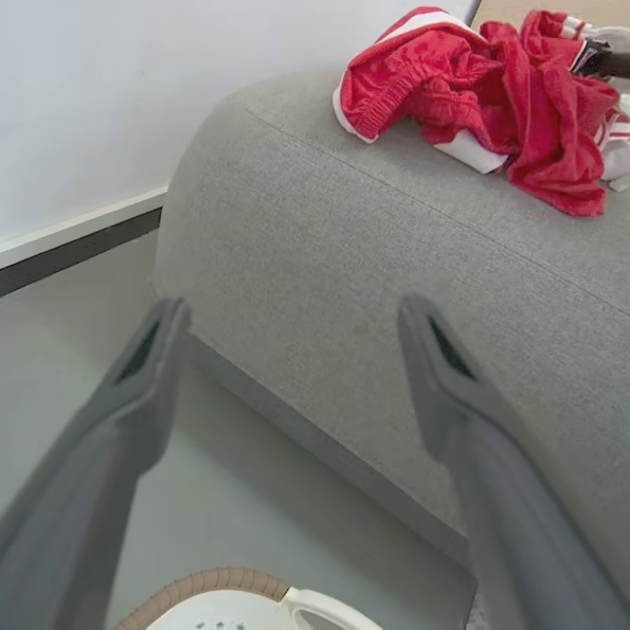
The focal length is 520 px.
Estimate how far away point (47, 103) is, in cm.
54.3
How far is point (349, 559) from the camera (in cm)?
48.3
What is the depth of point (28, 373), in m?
0.55
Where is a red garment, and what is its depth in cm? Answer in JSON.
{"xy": [488, 83], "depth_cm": 38.5}
